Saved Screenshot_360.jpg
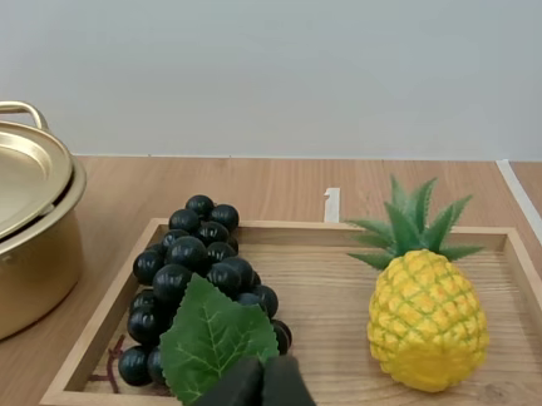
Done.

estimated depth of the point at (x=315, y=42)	43.2 centimetres
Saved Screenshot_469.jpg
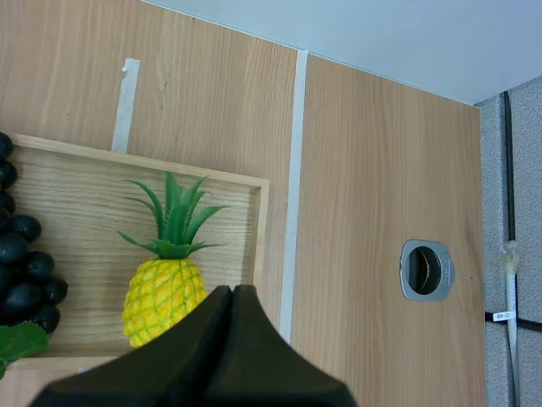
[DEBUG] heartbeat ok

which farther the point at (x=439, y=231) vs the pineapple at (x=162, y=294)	The point at (x=439, y=231)
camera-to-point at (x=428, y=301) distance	38.6 centimetres
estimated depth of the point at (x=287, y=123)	34.9 centimetres
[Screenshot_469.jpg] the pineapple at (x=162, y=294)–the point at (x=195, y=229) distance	5.1 centimetres
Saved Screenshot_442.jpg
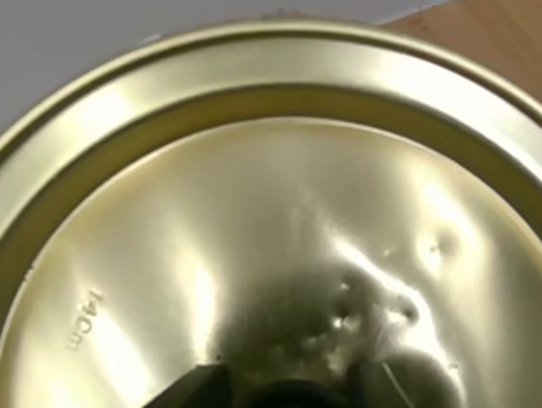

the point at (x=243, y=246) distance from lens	15.2 centimetres
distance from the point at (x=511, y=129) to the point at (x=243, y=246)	6.9 centimetres
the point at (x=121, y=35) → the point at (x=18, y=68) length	5.4 centimetres
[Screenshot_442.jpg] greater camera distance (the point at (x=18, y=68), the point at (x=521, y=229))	The point at (x=18, y=68)
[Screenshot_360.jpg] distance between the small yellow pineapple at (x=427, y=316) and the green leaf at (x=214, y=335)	9.7 centimetres
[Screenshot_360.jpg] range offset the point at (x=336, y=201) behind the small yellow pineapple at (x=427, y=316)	21.1 centimetres
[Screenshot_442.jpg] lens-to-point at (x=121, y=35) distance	35.7 centimetres
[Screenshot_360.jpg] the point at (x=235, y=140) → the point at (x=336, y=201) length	13.5 centimetres
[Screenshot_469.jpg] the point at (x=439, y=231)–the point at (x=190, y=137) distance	31.0 centimetres
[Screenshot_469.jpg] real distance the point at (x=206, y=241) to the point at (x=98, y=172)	10.5 centimetres
